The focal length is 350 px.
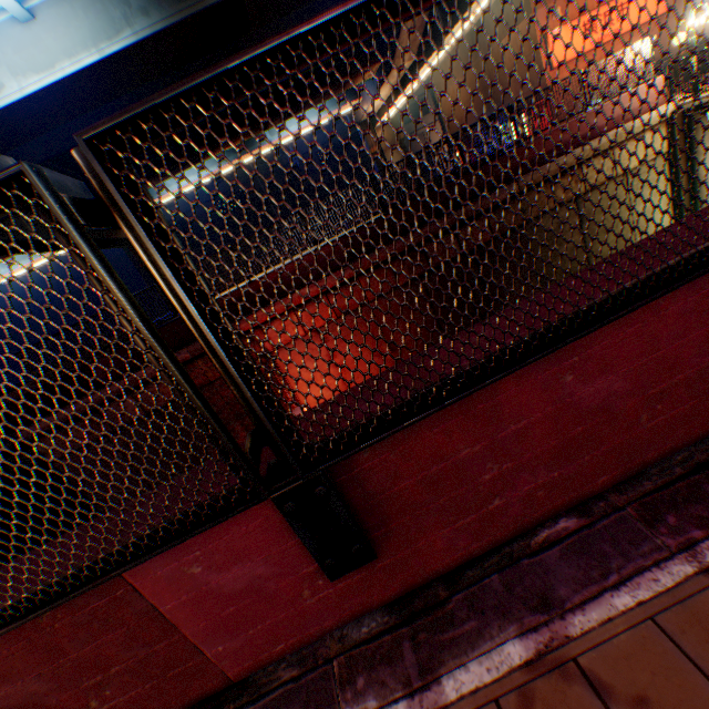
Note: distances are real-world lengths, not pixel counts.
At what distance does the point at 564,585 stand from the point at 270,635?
1.42 metres

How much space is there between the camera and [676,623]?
1353 millimetres

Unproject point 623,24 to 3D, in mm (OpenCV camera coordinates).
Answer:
(13759, -16880, 18156)

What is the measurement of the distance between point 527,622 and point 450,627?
0.34 meters

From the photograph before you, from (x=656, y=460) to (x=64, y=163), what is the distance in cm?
2436

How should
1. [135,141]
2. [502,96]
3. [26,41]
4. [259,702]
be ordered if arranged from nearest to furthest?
[135,141] < [502,96] < [259,702] < [26,41]

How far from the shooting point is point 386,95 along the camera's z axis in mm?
23781

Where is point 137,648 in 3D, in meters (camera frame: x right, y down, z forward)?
(-1.01, 1.37, 1.65)

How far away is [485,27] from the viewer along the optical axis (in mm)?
20438

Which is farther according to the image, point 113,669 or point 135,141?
point 113,669

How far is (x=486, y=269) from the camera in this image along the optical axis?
12.6m

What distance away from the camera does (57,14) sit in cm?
897

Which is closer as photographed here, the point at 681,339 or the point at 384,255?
the point at 681,339

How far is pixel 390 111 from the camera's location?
25922 mm

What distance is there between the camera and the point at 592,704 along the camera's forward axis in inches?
49.9

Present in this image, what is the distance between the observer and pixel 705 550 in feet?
4.93

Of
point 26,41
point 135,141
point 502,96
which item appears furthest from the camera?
point 26,41

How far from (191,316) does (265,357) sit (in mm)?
11253

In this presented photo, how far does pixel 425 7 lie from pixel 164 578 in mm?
2248

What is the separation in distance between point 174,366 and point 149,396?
12568 mm

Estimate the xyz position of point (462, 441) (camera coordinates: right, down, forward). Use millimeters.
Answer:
(490, 394, 1607)

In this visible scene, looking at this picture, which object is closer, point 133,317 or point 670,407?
point 133,317

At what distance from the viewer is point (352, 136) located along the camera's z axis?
4022 cm
